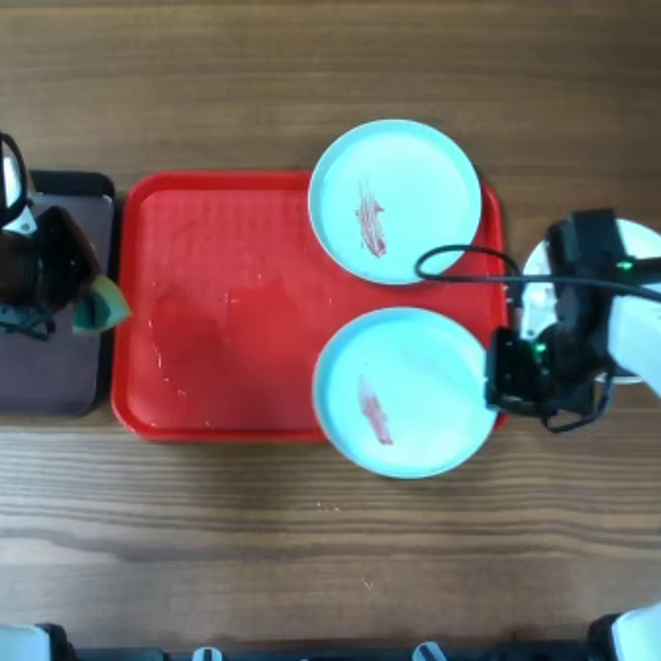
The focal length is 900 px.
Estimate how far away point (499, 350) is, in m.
0.798
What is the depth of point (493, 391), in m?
0.786
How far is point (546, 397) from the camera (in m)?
0.787
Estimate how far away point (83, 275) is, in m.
0.730
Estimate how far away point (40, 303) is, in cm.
73.5
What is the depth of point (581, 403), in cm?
80.5
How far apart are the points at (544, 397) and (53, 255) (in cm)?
43.6
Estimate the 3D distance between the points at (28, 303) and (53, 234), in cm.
6.2
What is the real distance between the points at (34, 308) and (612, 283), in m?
0.453
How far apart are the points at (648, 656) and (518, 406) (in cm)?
24.0
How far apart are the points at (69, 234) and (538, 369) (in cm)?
41.1
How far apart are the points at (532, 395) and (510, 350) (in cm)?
4.4
